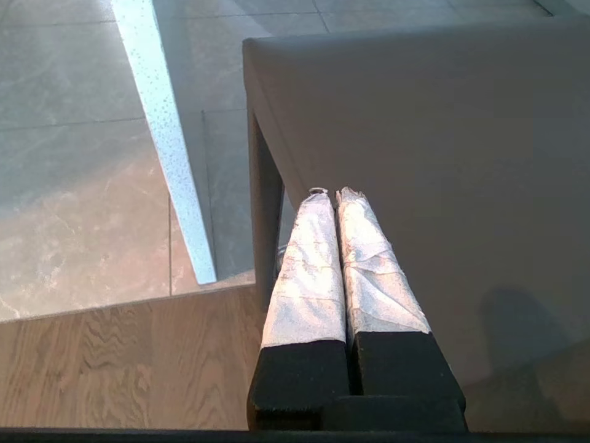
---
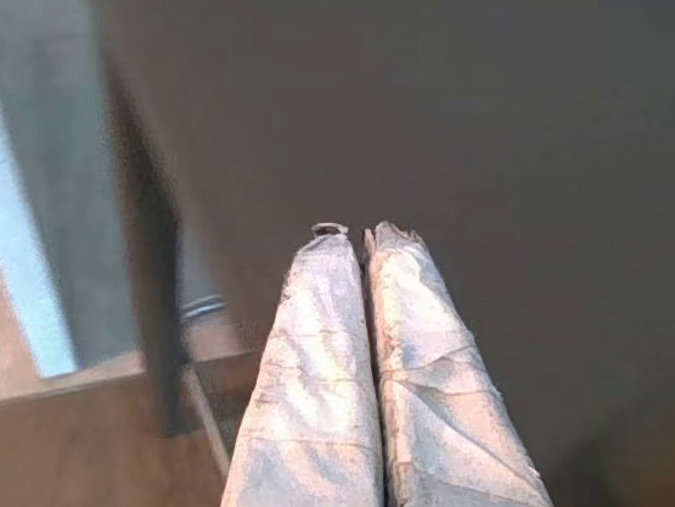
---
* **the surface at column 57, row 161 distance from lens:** 108.6 centimetres.
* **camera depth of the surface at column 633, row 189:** 30.0 centimetres.
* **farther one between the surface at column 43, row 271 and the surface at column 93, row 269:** The surface at column 93, row 269.
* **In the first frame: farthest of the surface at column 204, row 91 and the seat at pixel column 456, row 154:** The surface at column 204, row 91.
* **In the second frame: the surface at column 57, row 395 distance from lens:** 86.4 centimetres.
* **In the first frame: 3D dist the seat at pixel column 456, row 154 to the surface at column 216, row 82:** 122.2 centimetres.
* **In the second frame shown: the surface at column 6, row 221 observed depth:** 67.5 centimetres.
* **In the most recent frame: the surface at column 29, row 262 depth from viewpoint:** 72.2 centimetres.
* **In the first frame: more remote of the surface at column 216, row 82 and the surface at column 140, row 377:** The surface at column 216, row 82.
